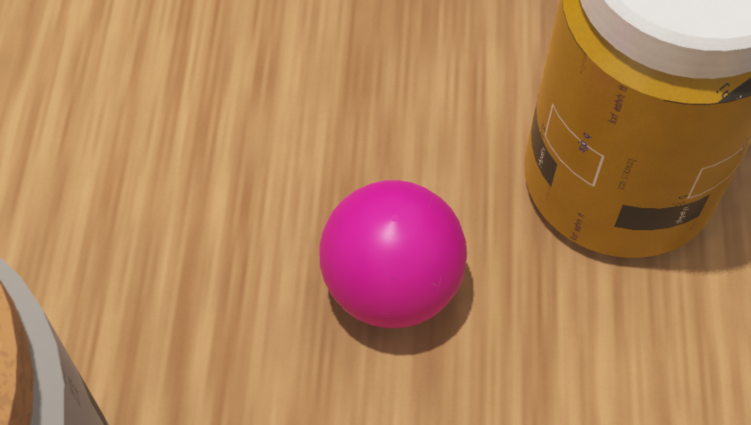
[request] Distance, the ball located at (392, 254) to the surface at (390, 312)?
(1) 18 mm
(2) 37 mm
[reply] 1
[request] The ball located at (392, 254) — depth?
(1) 155 mm
(2) 108 mm
(3) 223 mm
(4) 320 mm
[reply] 4
[request] Need the farther of the surface at (653, 119) and the surface at (504, 139) from the camera.
(1) the surface at (653, 119)
(2) the surface at (504, 139)
[reply] 2
[request] I'm wondering how far the surface at (676, 185) is from the surface at (324, 208).
(1) 111 mm
(2) 53 mm
[reply] 1
[request] Which one's nearer, the surface at (390, 224) or the surface at (324, 208)?
(1) the surface at (390, 224)
(2) the surface at (324, 208)
[reply] 1
[request] How long would a straight line from the surface at (390, 224) to the surface at (437, 301) be?
(1) 40 mm
(2) 27 mm
(3) 62 mm
(4) 94 mm
[reply] 2
[request] What's the camera depth reading for the surface at (437, 301)?
(1) 530 mm
(2) 330 mm
[reply] 2
[request] Can you tell how far the surface at (676, 185) is from the camera?
(1) 100 mm
(2) 321 mm
(3) 180 mm
(4) 576 mm
[reply] 2
